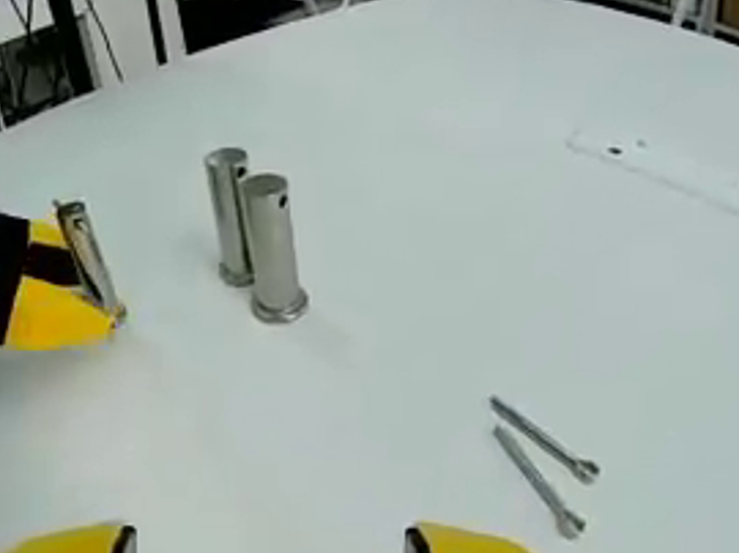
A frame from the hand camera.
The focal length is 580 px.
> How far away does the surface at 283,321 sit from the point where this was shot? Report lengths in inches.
10.2 inches
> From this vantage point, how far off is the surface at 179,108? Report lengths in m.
0.486 metres
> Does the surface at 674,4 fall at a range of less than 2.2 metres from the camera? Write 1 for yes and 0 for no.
0
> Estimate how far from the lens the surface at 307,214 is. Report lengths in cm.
33.3 centimetres
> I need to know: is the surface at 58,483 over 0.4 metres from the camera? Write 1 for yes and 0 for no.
0
